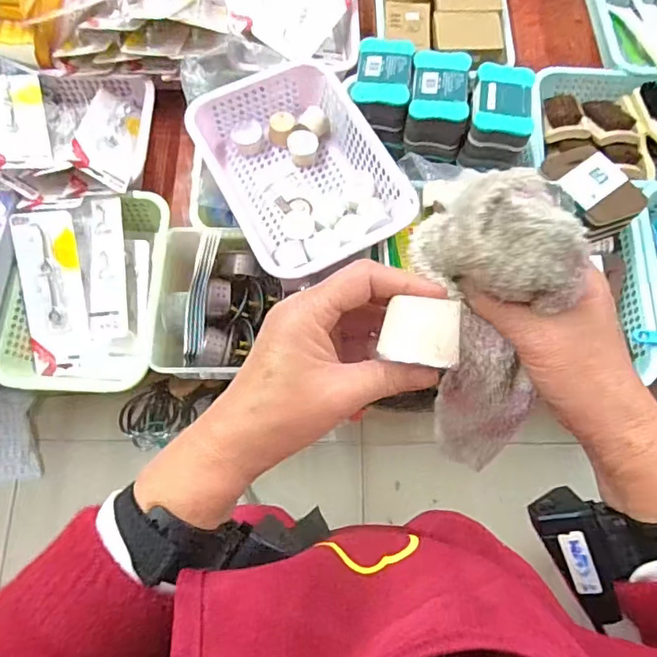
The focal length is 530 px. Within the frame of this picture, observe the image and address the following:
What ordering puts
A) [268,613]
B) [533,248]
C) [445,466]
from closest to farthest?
[268,613] < [533,248] < [445,466]

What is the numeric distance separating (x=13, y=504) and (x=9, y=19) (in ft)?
3.290

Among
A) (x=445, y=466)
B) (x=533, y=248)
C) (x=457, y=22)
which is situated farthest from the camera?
(x=445, y=466)

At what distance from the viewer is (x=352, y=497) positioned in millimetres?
1201

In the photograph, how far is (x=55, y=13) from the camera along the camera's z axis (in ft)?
3.007

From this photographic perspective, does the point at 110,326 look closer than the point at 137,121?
Yes

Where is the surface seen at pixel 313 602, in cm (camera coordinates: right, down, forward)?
(-0.7, 11.7, 22.5)

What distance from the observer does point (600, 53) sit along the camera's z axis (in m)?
0.970

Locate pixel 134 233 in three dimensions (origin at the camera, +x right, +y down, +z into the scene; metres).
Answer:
(-0.306, -0.150, 0.834)

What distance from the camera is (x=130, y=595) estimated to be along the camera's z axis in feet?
0.801

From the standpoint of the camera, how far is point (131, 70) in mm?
878

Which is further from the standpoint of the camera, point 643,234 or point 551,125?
point 551,125

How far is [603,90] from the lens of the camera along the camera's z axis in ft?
2.990

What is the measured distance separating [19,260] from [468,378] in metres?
0.713

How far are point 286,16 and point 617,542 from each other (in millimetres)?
911

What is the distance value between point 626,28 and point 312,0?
553 millimetres

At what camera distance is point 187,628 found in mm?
198

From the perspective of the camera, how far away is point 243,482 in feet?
0.879

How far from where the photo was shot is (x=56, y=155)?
2.580 feet

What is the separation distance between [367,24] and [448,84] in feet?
1.370

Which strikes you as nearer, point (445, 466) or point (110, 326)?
point (110, 326)

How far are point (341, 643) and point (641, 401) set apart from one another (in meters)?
0.190

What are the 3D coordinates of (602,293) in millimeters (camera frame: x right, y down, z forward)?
(149, -19, 287)
